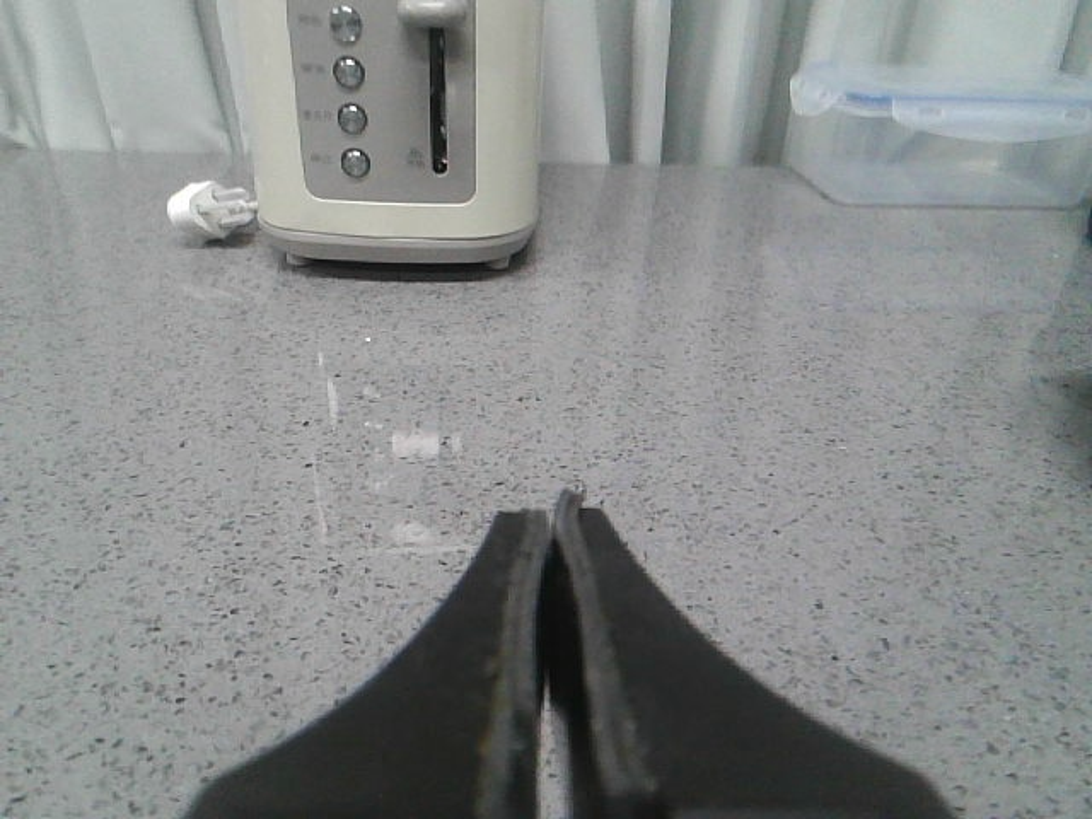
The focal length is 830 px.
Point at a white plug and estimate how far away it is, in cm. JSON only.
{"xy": [207, 209], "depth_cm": 45.8}
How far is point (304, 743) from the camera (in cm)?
6.4
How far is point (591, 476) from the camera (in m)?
0.295
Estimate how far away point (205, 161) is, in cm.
62.8
